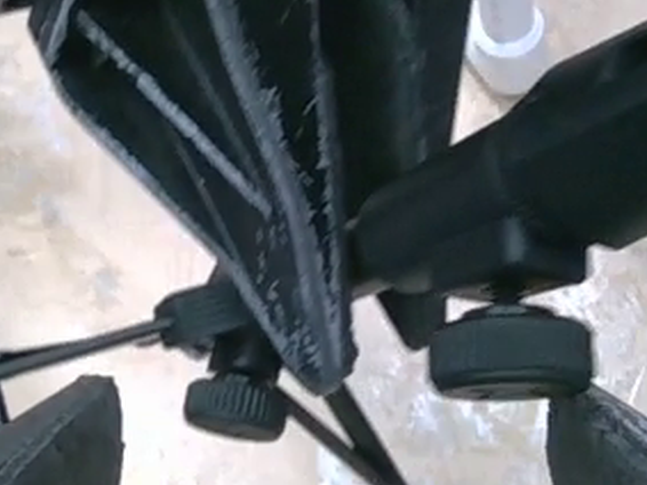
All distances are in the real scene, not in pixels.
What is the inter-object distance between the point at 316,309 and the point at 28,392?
38.3 centimetres

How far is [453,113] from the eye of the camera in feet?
0.551

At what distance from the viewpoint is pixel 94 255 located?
1.758 ft

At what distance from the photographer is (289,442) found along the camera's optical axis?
469mm

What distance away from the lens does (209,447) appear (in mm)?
477

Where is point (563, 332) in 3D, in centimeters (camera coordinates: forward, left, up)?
(12.5, -3.0, -1.1)

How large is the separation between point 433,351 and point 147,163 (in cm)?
7.6

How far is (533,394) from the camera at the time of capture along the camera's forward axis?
0.131m

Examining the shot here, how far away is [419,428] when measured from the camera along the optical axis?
0.454 metres

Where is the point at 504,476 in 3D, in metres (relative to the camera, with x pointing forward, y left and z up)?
(0.437, -0.079, -0.103)

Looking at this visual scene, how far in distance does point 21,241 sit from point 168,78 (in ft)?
1.344

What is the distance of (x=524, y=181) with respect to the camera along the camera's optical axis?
122mm

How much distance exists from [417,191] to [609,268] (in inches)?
13.51

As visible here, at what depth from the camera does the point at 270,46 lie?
0.142m

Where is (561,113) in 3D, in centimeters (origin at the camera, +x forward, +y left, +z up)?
(11.5, -2.8, 1.5)

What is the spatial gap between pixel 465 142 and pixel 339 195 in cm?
3.4

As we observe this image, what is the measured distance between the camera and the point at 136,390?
49.9cm
